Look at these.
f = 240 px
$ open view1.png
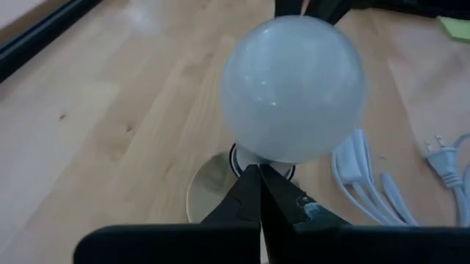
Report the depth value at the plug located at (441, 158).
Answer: 9.5 in.
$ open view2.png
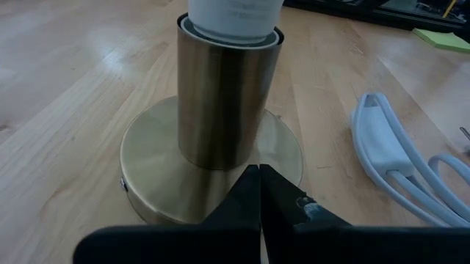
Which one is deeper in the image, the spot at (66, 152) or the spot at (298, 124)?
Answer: The spot at (298, 124).
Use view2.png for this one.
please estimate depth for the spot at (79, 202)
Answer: 4.4 in.
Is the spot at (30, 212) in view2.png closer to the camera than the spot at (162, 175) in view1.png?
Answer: Yes.
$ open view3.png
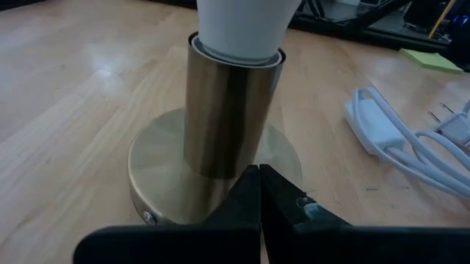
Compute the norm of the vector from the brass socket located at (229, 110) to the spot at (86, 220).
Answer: 3.4 in.
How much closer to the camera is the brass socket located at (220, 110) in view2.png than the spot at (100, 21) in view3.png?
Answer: 8.9 in.
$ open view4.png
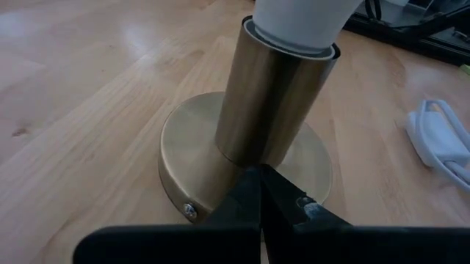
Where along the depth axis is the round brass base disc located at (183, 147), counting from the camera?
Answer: 4.7 in.
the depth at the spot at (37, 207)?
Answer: 4.0 in.
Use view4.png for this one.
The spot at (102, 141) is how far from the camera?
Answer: 5.2 in.
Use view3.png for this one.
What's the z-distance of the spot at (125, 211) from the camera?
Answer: 4.6 in.
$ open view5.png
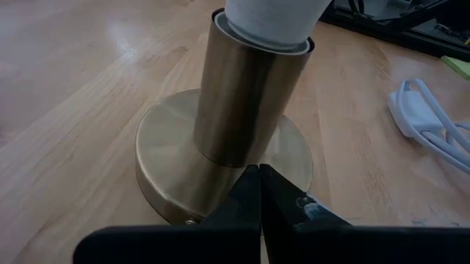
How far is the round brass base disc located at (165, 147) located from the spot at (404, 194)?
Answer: 6.2 in.
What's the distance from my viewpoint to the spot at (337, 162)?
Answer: 6.5 in.
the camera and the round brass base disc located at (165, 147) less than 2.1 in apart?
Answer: No.
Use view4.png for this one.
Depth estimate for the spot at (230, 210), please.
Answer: 2.5 in.
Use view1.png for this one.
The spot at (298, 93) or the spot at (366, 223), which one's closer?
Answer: The spot at (298, 93).
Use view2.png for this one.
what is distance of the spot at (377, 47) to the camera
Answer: 13.9 in.
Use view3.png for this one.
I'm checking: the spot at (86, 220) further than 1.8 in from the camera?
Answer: Yes.
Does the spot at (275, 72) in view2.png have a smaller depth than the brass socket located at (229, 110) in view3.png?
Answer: No.
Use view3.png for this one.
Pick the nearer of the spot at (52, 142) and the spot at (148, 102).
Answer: The spot at (52, 142).
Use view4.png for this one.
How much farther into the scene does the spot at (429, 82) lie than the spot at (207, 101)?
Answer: 6.8 in.
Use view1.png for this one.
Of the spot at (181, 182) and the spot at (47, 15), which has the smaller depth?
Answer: The spot at (181, 182).
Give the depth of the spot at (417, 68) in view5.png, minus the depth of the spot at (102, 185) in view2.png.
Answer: 9.1 in.
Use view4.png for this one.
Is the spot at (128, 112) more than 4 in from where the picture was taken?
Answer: Yes.
